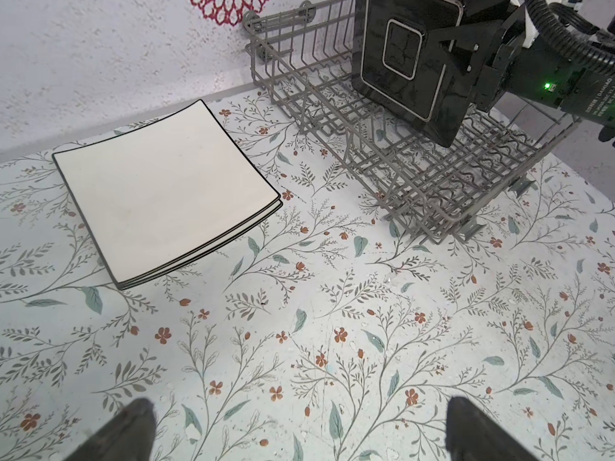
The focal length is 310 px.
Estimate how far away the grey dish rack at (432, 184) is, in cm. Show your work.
Actual size ≈ 48.9 cm
Opposite edges: (250, 41), (510, 185)
Apparent size = √((510 − 250)² + (185 − 41)²) = 297 px
Distance from the camera = focal length × actual size / apparent size = 310 × 48.9 / 297 = 51.0 cm
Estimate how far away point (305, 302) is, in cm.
37.5
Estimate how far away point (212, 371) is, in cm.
32.5
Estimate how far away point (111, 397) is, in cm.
30.4
